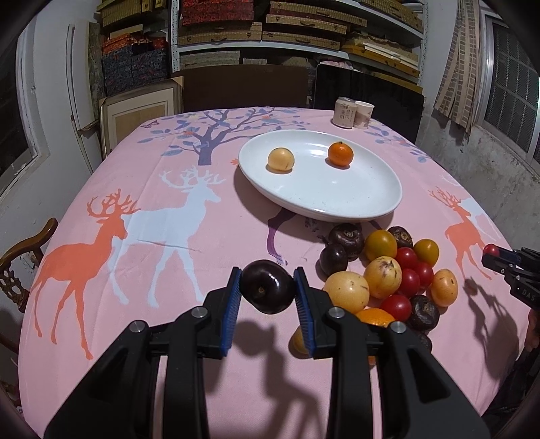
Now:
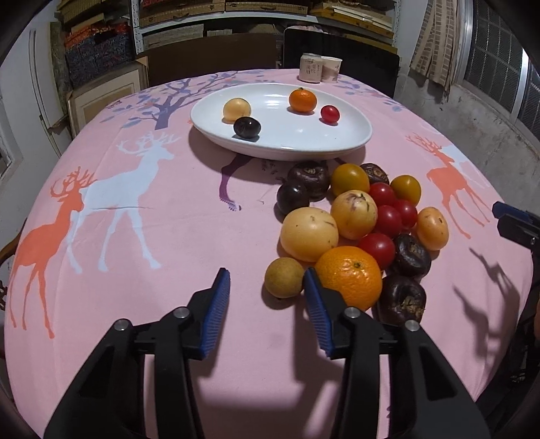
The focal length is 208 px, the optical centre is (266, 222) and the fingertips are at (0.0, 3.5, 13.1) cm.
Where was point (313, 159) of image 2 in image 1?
[350, 222]
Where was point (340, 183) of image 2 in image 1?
[373, 248]
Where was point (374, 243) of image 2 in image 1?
[395, 303]
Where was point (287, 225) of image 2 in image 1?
[331, 287]
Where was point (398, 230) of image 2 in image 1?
[416, 291]
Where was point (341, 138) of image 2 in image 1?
[374, 200]
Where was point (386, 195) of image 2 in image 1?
[410, 259]
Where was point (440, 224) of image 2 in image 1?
[451, 285]
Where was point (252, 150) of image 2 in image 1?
[298, 209]
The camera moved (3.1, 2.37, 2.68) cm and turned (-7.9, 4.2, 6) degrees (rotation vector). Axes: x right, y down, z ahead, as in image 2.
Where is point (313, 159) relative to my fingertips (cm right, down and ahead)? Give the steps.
Match in image 1: (350, 222)
Lens distortion: too large to triangulate
Depth by eye ~ 20.0 cm
Right of the camera ~ 4.7 cm
Down from the camera ~ -6.4 cm
Offset = (right, down, depth) - fingertips = (4.7, -6.4, 20.0) - (0.0, 3.5, 13.1) = (4.7, -9.9, 6.9) cm
Between the fingers? no
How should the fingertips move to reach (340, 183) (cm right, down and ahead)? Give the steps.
Match in image 1: (373, 248)
Lens distortion: too large to triangulate
Depth by eye ~ 17.6 cm
Right of the camera ~ 6.6 cm
Down from the camera ~ -3.5 cm
Offset = (right, down, depth) - fingertips = (6.6, -3.5, 17.6) - (0.0, 3.5, 13.1) = (6.6, -7.0, 4.5) cm
Between the fingers? no
